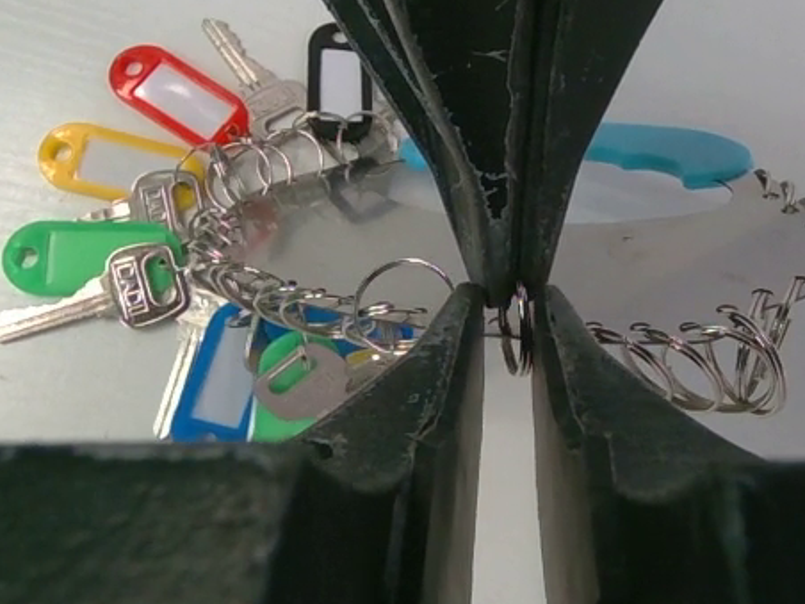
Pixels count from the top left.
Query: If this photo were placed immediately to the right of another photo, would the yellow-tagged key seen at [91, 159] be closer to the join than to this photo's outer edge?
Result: yes
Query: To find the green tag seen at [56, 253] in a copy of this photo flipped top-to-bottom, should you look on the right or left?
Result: left
